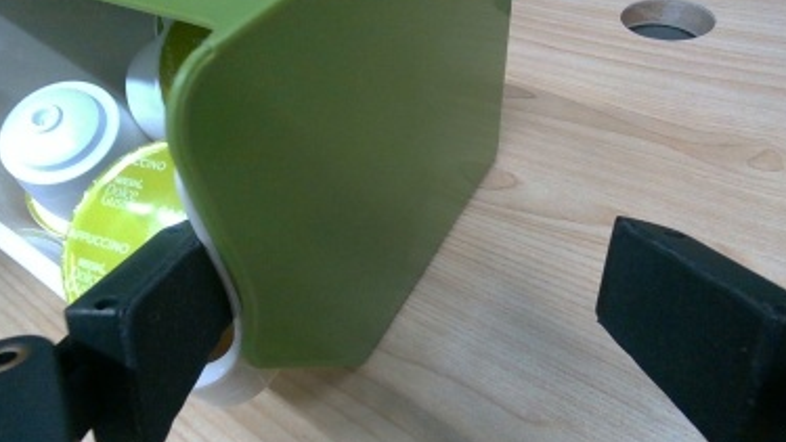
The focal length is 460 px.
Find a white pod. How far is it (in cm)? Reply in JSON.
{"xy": [70, 130], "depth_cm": 14.1}
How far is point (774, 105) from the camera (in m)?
0.217
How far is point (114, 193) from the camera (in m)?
0.102
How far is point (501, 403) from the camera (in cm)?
15.1
